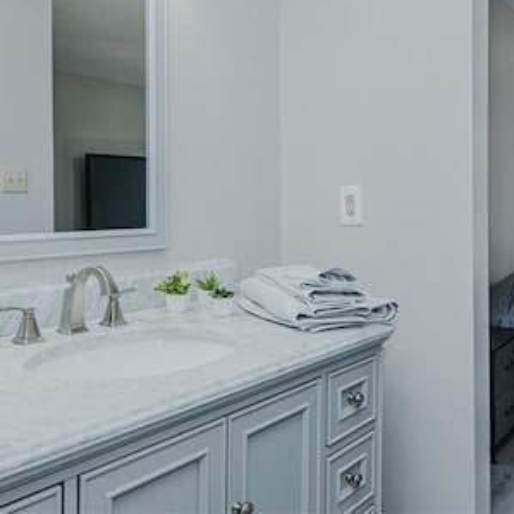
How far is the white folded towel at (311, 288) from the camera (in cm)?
146.7
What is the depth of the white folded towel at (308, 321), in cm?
140.2
